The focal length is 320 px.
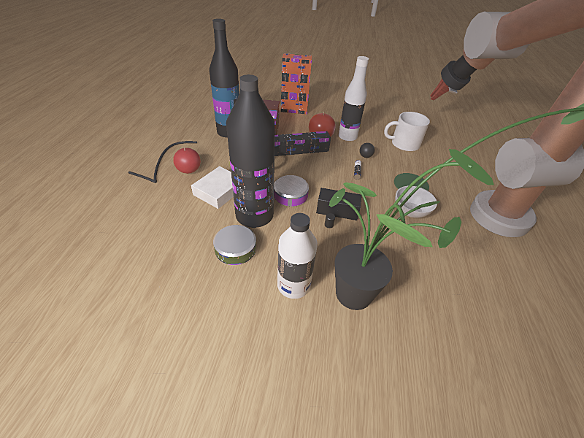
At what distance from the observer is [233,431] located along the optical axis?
44.9 cm

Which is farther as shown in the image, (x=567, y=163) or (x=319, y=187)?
(x=319, y=187)

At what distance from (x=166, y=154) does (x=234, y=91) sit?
255 mm

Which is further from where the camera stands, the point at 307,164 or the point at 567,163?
the point at 307,164

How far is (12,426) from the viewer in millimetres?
440

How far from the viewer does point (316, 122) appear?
3.093 feet

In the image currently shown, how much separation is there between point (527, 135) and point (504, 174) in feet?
1.783

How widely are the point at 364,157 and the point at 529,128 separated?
65.0 cm

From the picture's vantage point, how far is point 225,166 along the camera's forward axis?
87.6cm

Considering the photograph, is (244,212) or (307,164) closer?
(244,212)

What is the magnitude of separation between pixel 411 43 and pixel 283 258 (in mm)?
1673

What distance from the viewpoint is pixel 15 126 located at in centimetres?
95.9

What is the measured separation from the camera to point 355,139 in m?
1.005

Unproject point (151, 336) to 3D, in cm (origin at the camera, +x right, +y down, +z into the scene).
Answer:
(-23.2, 19.5, 53.6)

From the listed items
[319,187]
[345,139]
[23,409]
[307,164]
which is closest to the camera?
[23,409]

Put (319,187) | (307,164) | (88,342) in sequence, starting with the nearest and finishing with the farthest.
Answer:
(88,342), (319,187), (307,164)

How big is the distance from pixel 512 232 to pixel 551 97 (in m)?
0.961

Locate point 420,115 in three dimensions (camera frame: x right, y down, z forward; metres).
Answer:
(0.384, -0.310, 0.973)

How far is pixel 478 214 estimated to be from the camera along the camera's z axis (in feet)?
2.490

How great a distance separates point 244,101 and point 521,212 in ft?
2.102

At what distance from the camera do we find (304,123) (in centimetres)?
106.2

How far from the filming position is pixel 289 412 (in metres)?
0.469

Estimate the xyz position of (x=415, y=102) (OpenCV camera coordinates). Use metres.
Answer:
(0.463, -0.435, 1.213)
